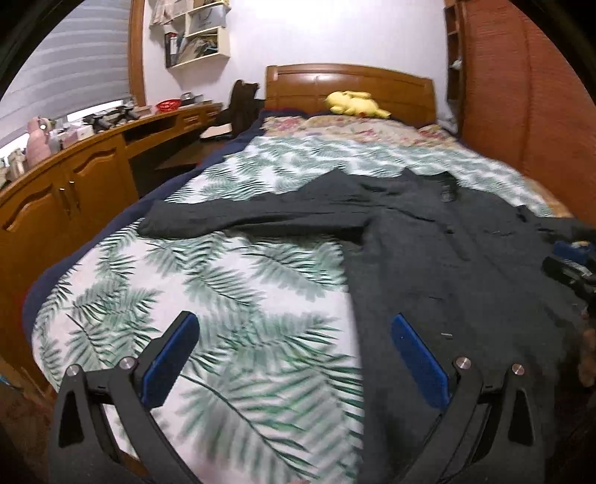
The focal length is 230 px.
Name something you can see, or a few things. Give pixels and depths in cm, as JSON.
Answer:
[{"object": "dark chair", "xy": [242, 104], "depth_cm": 113.3}, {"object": "bedspread", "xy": [231, 298], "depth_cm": 23.3}]

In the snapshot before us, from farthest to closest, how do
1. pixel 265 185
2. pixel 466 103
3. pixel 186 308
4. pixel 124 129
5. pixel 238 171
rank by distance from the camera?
pixel 466 103
pixel 124 129
pixel 238 171
pixel 265 185
pixel 186 308

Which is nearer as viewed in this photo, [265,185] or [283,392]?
[283,392]

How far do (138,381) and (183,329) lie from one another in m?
0.039

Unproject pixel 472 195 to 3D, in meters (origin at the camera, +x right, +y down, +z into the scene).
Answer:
(0.457, -0.138, 0.453)

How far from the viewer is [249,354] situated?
6.74 inches

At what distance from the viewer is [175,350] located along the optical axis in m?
0.083

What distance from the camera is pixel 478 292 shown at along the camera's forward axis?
8.02 inches

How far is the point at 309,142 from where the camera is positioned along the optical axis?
0.897m

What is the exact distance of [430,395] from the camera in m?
0.063

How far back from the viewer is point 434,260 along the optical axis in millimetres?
261

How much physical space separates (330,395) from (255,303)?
0.121 metres

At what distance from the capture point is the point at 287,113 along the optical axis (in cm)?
147.5

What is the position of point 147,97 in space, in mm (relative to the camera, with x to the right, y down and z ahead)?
(-1155, -1178, 1213)

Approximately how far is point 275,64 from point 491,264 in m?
2.043

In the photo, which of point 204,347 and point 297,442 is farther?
point 204,347

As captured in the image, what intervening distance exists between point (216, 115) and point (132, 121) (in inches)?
34.28

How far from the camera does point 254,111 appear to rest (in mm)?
1403
